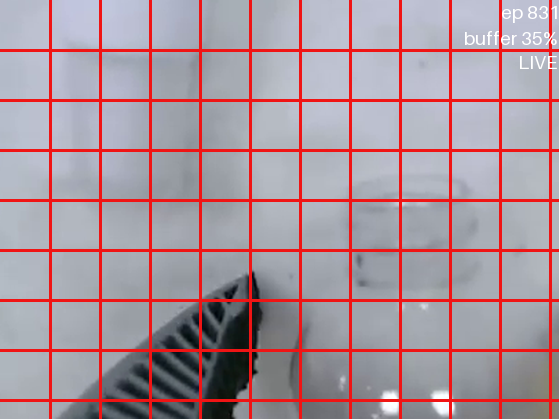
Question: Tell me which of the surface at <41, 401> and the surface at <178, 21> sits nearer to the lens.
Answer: The surface at <178, 21>

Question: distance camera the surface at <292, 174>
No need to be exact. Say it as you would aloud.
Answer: One hundred seventeen millimetres

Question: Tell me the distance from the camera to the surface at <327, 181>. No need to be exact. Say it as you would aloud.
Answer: One hundred sixteen millimetres

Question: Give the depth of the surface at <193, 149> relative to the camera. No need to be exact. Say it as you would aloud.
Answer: One hundred seventeen millimetres

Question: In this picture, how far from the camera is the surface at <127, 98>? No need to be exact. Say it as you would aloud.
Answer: One hundred eleven millimetres

